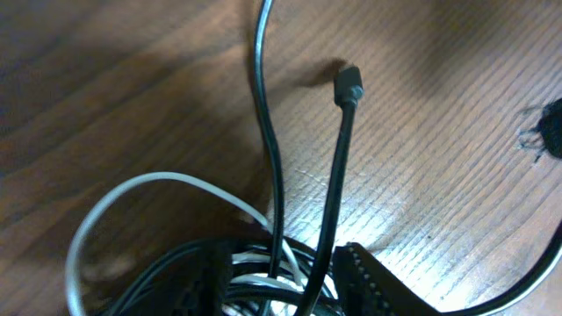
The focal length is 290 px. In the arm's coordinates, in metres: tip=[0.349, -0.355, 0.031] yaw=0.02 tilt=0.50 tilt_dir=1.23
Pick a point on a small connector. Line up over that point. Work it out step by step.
Small connector: at (348, 84)
Where the gripper would land: (266, 233)
Error right in the image: about 0.029 m
Error up in the image: about 0.063 m
Image right, in the arm's axes = (cos(yaw), sin(yaw)) = (cos(0.02), sin(0.02)) = (1.000, 0.020)
Image up, in the arm's axes = (-sin(yaw), cos(yaw)) = (-0.020, 1.000)
Move = error right * image right + error up * image up = 0.029 * (1.000, 0.020) + 0.063 * (-0.020, 1.000) = (0.028, 0.064) m
Target = tip + move = (0.349, -0.355) + (0.028, 0.064) = (0.377, -0.291) m
Distance to move = sqrt(0.028^2 + 0.064^2) = 0.070 m
Lined up before moving (within 0.02 m)? 0.070 >= 0.02, so no
